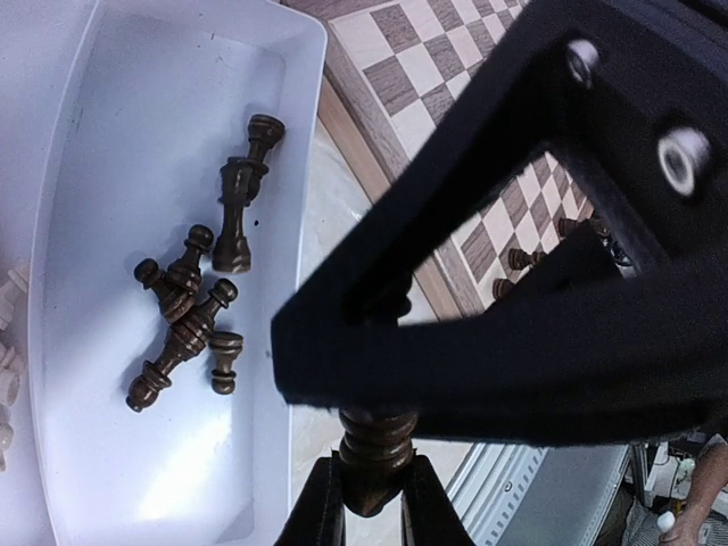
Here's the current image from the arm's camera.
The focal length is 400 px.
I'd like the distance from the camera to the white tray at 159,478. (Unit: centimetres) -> 15.2
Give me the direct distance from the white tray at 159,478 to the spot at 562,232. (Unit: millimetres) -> 350
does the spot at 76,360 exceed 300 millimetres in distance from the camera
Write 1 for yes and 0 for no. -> 0
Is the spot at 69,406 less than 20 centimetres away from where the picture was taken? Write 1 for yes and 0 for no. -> 1
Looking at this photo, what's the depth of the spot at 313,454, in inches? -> 8.1
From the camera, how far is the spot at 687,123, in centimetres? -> 3.3
